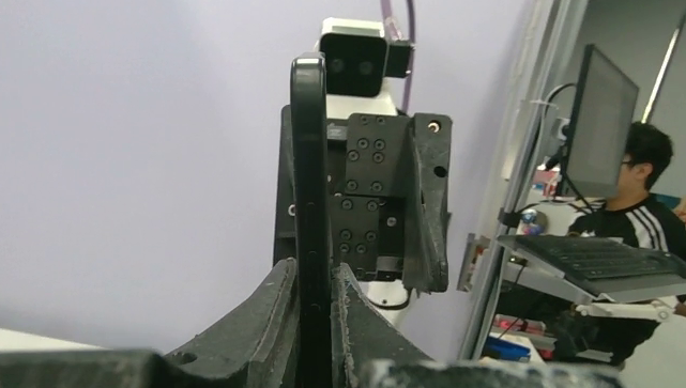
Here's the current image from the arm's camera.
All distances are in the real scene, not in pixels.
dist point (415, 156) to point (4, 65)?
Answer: Just about 844 mm.
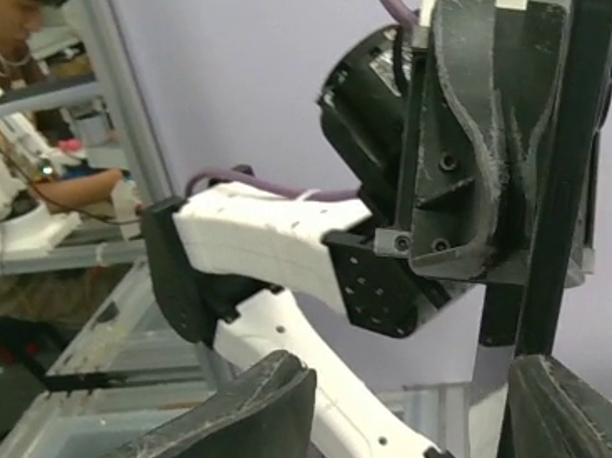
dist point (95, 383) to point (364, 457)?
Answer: Just about 578 mm.
